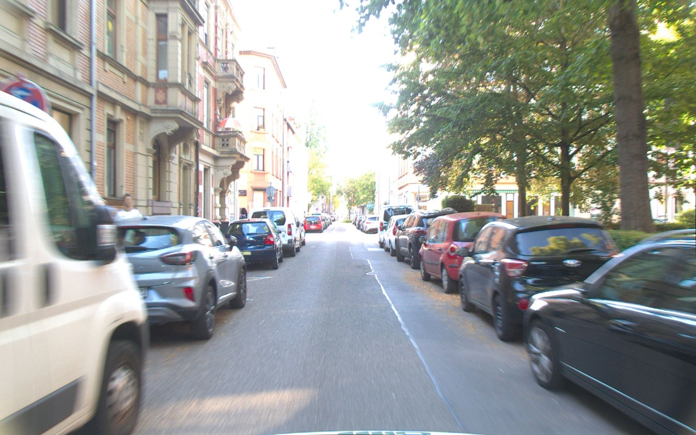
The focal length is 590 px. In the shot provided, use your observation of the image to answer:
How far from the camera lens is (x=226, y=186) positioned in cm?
3087

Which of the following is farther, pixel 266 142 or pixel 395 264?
pixel 266 142

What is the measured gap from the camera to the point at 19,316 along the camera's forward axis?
2782mm

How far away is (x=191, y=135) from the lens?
20751 millimetres

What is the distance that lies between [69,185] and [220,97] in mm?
26210

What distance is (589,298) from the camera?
4.46m

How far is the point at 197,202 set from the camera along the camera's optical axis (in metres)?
25.1

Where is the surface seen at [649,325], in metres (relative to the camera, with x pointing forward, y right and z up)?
(3.71, 1.87, -0.67)

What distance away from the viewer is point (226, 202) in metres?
30.8

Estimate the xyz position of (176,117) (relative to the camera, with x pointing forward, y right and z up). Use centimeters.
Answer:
(1850, -560, 290)

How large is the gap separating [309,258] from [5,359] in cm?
1780

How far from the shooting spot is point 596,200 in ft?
61.6

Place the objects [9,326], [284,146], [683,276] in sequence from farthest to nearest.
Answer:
[284,146], [683,276], [9,326]

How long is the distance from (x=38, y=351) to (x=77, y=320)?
0.44 m

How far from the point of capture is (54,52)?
12.5 m

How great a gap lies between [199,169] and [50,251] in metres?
22.6

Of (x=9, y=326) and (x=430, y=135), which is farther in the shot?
(x=430, y=135)

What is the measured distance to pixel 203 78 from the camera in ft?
84.9

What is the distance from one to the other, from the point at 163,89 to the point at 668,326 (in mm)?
17582

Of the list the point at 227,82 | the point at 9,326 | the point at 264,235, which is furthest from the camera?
the point at 227,82

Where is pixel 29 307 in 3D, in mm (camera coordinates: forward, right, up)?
(2866, -1588, -434)

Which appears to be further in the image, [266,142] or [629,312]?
[266,142]

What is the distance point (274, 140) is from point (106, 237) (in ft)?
164
